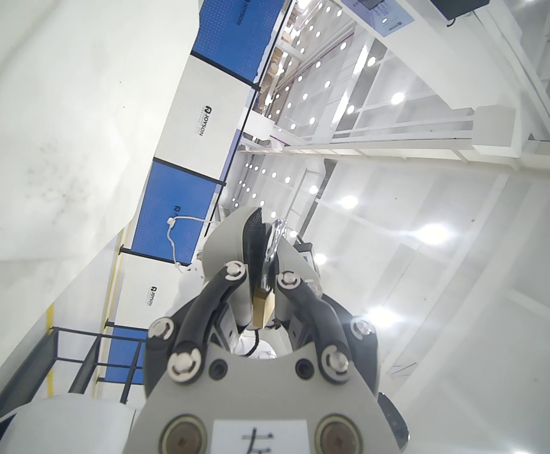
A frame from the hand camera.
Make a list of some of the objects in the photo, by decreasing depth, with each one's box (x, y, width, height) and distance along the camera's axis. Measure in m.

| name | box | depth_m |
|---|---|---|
| ceiling light | [339, 196, 19, 13] | 5.359 |
| ceiling light | [352, 45, 16, 30] | 4.958 |
| ceiling light | [391, 92, 14, 13] | 4.268 |
| ceiling light | [413, 224, 38, 21] | 4.087 |
| blue partition panel | [105, 327, 42, 57] | 3.823 |
| blue partition panel | [131, 160, 86, 104] | 2.952 |
| blue partition panel | [193, 0, 91, 82] | 2.432 |

